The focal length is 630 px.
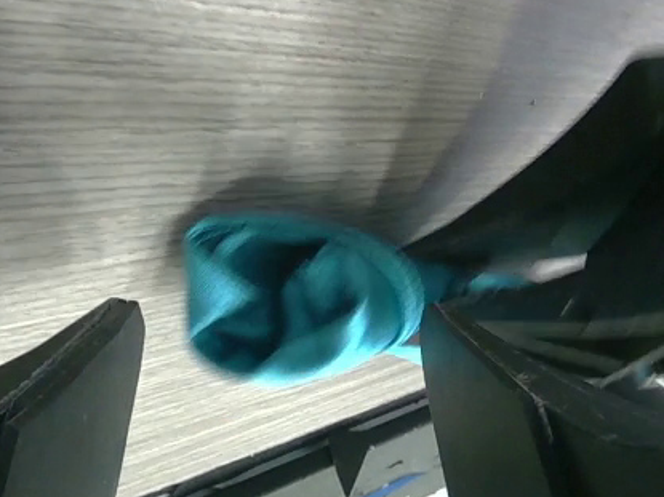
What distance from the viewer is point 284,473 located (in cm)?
32.5

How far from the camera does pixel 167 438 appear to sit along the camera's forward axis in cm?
22.8

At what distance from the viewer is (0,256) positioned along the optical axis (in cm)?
14.0

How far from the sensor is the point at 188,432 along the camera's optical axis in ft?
0.767

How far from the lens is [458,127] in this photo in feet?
0.726

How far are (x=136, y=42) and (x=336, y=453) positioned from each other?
0.269 m

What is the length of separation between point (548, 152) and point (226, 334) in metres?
0.107

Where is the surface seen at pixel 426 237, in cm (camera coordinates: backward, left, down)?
(-21.7, -3.2, -0.4)

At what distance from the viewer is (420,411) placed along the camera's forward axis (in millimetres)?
397

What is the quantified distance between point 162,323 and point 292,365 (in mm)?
45

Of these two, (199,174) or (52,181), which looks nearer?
(52,181)

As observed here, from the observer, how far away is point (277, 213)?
7.47 inches

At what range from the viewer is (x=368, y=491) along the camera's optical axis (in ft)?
1.319

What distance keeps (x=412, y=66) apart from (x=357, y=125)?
0.93 inches

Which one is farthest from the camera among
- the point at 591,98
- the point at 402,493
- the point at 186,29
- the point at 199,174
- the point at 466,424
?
the point at 402,493

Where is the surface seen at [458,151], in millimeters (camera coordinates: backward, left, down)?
(-230, -46, -35)

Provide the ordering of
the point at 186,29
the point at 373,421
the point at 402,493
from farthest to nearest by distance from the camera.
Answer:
the point at 402,493 > the point at 373,421 > the point at 186,29

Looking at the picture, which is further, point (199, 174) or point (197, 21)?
point (199, 174)

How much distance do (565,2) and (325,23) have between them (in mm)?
103

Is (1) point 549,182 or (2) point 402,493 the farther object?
(2) point 402,493

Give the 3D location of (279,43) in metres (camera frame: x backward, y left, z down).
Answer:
(-0.153, 0.013, -0.050)

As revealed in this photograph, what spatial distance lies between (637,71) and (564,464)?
4.58 inches

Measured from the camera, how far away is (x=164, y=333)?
0.191 m
